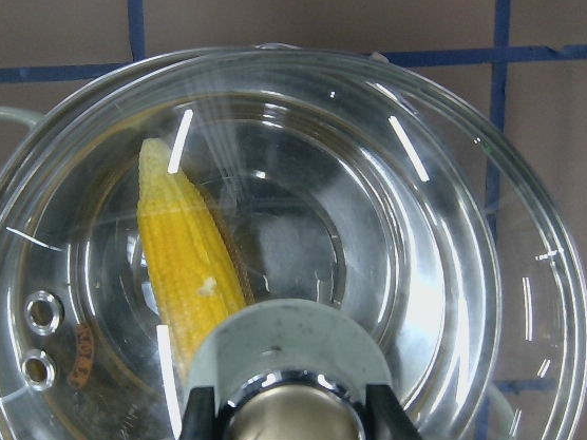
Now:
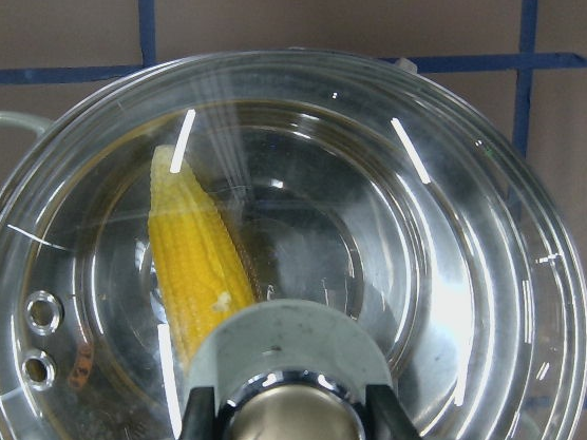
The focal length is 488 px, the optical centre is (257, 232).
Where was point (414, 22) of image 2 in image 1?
[392, 19]
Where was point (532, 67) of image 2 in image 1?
[507, 60]
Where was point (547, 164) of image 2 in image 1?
[522, 153]
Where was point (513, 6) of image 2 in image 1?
[488, 2]
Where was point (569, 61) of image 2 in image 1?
[542, 55]
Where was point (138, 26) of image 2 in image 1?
[128, 25]
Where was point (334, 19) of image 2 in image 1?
[315, 16]
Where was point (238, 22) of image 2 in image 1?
[223, 20]
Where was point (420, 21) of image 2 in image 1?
[399, 18]
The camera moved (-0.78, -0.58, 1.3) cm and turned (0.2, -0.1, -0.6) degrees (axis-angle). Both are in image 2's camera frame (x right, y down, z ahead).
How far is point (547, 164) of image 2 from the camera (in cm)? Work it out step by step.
In image 1: (522, 153)
Lens distortion: small
Without the rotation = (522, 153) rotated by (-0.2, 0.1, 0.6) degrees = (524, 157)
Shift in x = 524 − 547 = -23 px
Pixels from centre = 524 − 257 = 267 px
Depth = (focal length × move right − pixels from centre × move ahead) ÷ shift = (488 × (-0.78) − 267 × 1.3) ÷ (-23) = (-380.64 − 347.1) ÷ (-23) = -727.74 ÷ (-23) = 31.6 cm
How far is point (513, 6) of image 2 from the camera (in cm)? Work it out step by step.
In image 1: (488, 2)
Lens distortion: small
Without the rotation = (488, 2) rotated by (-0.2, 0.1, 0.6) degrees = (491, 6)
Shift in x = 491 − 513 = -22 px
Pixels from centre = 491 − 257 = 234 px
Depth = (focal length × move right − pixels from centre × move ahead) ÷ shift = (488 × (-0.78) − 234 × 1.3) ÷ (-22) = (-380.64 − 304.2) ÷ (-22) = -684.84 ÷ (-22) = 31.1 cm
